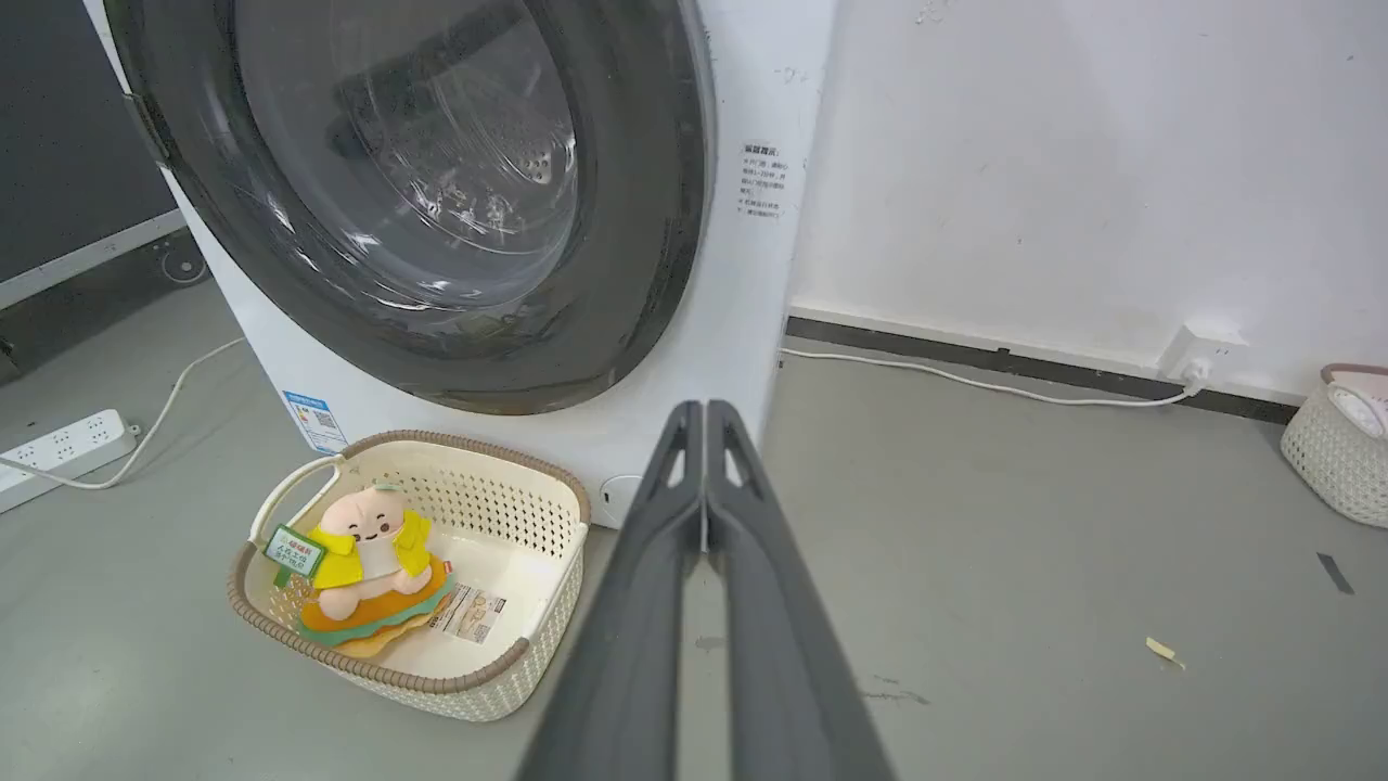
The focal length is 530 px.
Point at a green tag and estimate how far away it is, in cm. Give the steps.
Pixel: (291, 549)
Edges: (266, 547), (313, 573)
Apparent span = √((313 - 266)² + (573 - 547)²) = 54 px
Physical span ≈ 5.0 cm
Distance from the camera = focal length · physical span / apparent span = 530 · 5.0 / 54 = 49.1 cm
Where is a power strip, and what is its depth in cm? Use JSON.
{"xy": [89, 443], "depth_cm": 73.0}
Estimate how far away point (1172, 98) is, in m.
0.667
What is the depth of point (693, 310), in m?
0.425
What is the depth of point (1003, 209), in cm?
79.9
